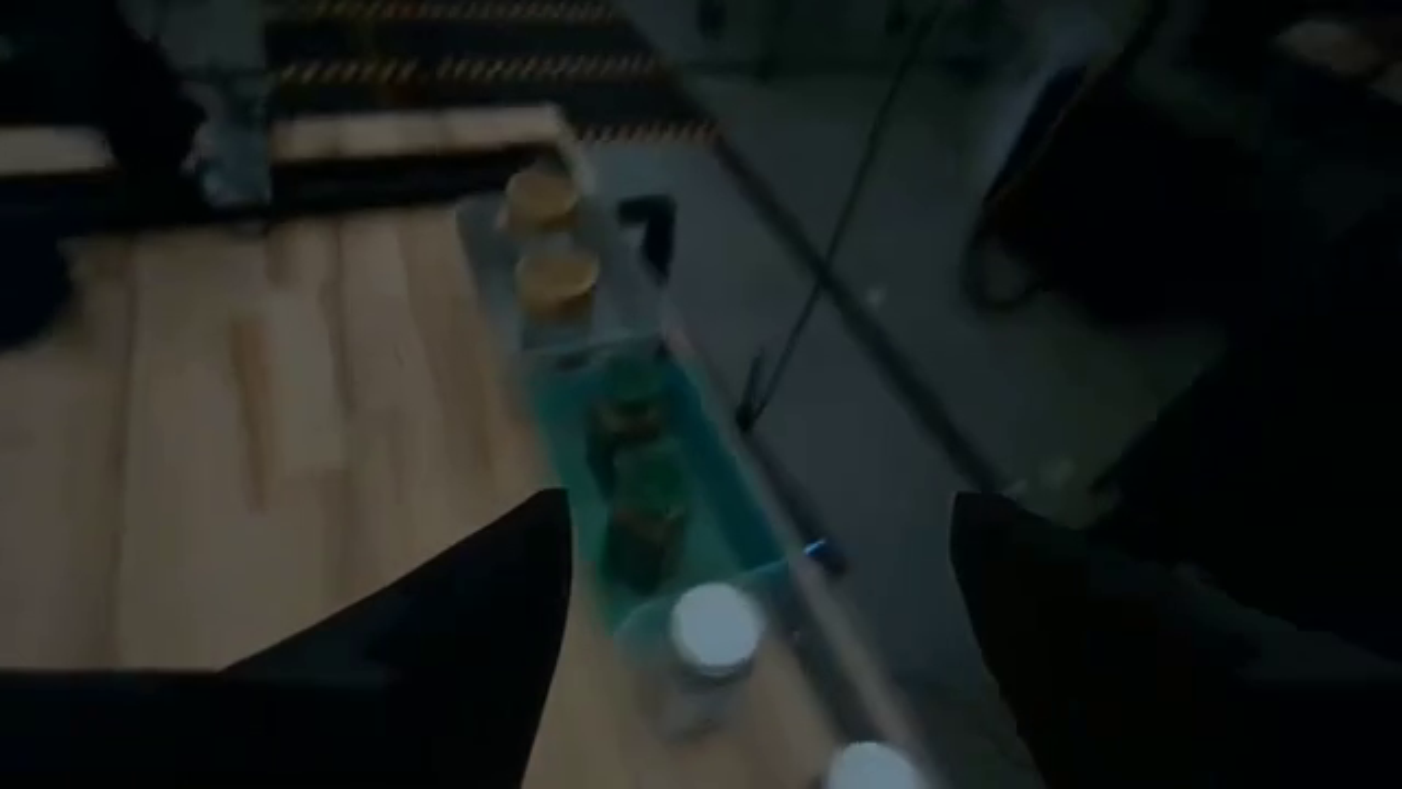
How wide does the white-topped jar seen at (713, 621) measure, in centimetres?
~4.1 cm
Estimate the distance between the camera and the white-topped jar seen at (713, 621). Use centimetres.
~36.1 cm
